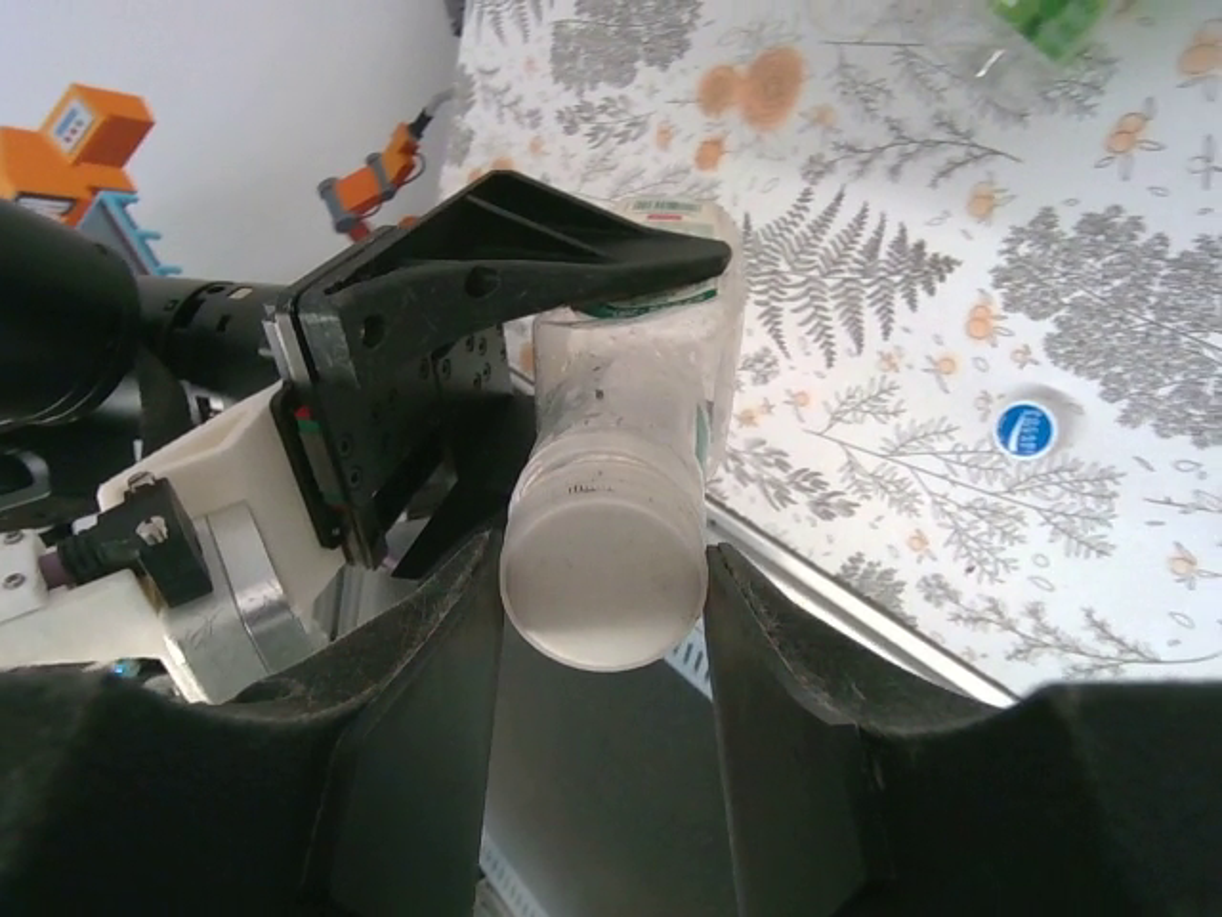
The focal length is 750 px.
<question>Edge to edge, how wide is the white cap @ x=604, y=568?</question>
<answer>My estimate is 36 mm.</answer>
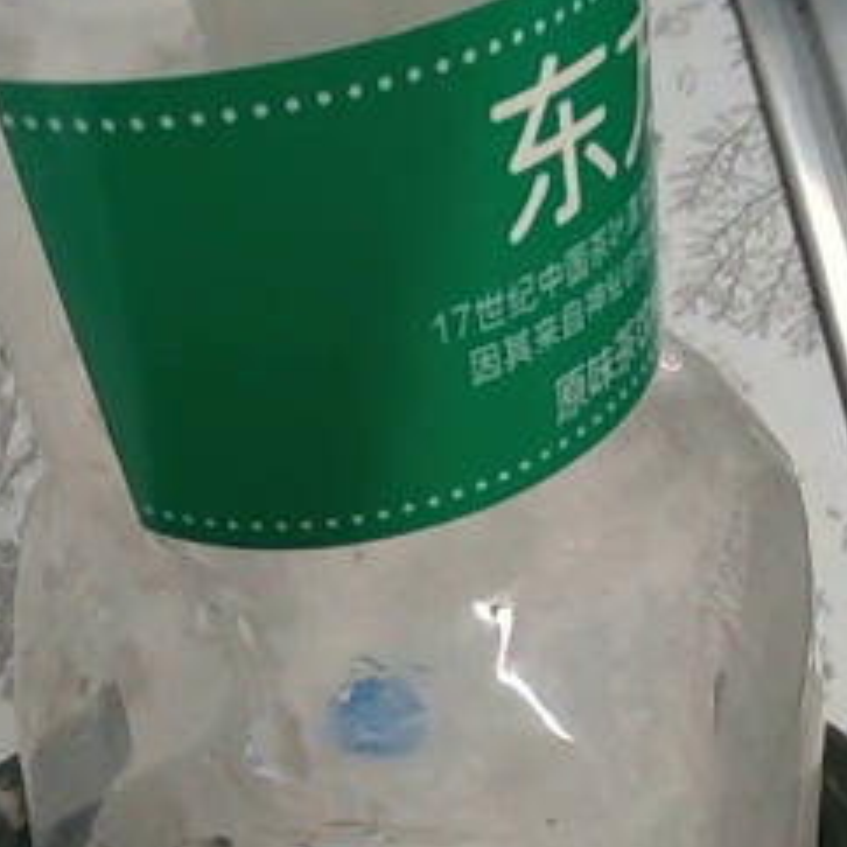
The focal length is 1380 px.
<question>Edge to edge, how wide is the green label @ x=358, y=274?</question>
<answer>My estimate is 31 mm.</answer>
